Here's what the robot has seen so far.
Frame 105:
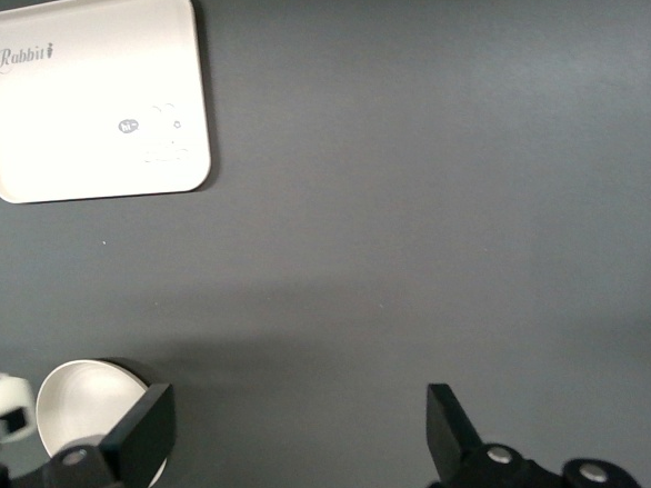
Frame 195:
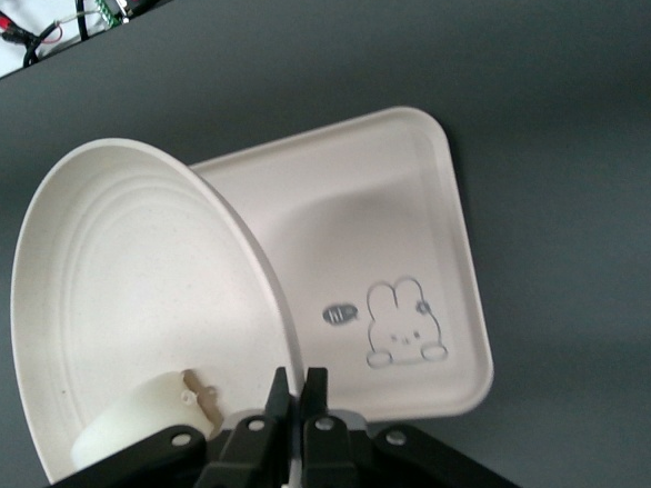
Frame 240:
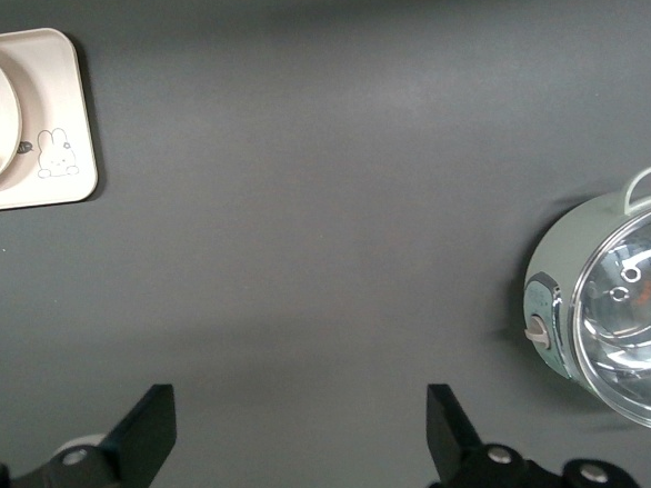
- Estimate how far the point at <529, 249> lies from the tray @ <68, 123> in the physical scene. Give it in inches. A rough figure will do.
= 25
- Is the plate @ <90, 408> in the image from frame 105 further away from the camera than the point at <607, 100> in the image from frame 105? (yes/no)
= yes
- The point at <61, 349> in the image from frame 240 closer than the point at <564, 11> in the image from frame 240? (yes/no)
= no
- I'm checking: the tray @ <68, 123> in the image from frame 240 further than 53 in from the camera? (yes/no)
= no
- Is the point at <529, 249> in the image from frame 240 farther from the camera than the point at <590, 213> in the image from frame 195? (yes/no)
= yes
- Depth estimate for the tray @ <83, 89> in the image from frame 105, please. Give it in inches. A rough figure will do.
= 20
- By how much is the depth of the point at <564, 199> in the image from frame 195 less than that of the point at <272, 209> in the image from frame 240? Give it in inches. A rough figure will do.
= 11
